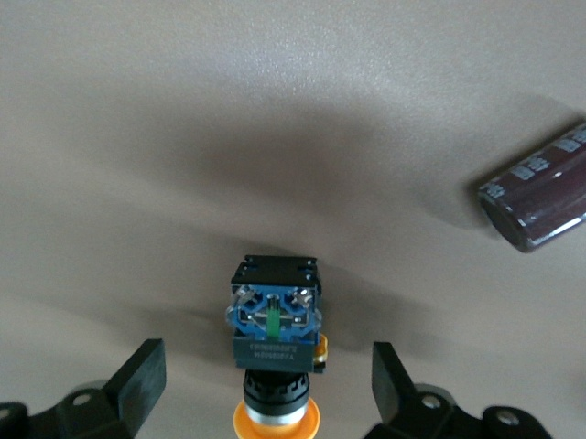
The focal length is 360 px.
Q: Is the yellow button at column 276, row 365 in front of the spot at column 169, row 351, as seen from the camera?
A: yes
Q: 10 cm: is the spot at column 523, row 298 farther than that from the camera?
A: yes
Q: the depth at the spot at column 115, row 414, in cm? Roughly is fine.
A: It's roughly 10 cm from the lens.
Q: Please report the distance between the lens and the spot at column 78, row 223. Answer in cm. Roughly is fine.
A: Roughly 16 cm.
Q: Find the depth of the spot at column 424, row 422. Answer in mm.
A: I'd say 96 mm.
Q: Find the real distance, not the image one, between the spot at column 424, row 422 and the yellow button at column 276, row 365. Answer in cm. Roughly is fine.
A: About 6 cm, straight-line.
